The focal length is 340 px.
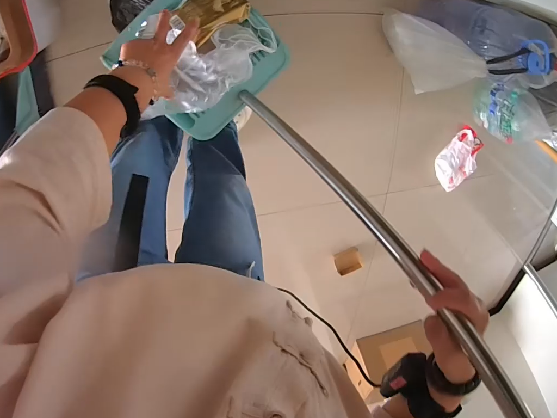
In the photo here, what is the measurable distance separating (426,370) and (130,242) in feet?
1.294

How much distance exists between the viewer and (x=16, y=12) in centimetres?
43.6

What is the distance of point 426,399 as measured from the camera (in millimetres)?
303

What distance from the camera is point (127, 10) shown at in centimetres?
59.8

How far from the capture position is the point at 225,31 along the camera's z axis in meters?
0.532

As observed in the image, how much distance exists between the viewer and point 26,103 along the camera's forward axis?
0.676 meters

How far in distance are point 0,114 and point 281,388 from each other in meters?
0.956

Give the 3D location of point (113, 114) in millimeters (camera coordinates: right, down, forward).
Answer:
(-152, -91, 277)

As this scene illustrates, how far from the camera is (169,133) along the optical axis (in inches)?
34.05

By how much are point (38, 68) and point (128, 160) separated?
19.36 inches

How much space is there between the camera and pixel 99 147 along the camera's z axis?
0.240 m

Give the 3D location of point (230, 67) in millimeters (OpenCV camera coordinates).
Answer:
(-67, -216, 472)

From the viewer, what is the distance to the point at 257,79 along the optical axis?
573 millimetres

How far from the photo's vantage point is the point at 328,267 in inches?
85.52

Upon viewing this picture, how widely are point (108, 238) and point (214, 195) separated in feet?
1.067

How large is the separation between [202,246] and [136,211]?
174 millimetres

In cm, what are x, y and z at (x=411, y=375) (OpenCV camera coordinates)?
(15.6, 18.0, 31.8)
